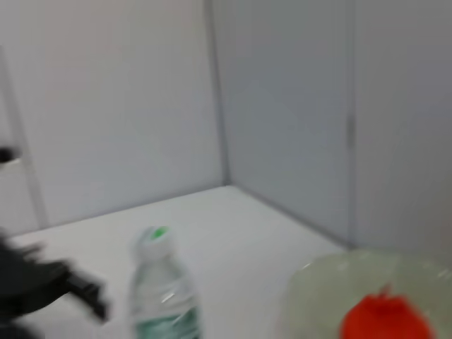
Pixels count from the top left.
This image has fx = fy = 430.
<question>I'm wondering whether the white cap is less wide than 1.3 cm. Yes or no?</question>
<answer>no</answer>
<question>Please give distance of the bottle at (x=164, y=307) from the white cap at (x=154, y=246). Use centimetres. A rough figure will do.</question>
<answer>About 6 cm, straight-line.</answer>
